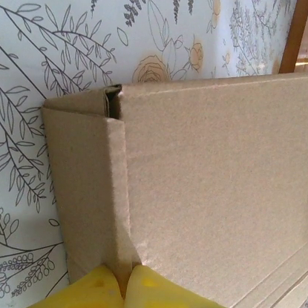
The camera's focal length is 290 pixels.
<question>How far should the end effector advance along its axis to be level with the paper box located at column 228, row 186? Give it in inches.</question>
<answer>1.3</answer>
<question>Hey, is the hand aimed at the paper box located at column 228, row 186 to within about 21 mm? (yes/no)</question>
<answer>No</answer>
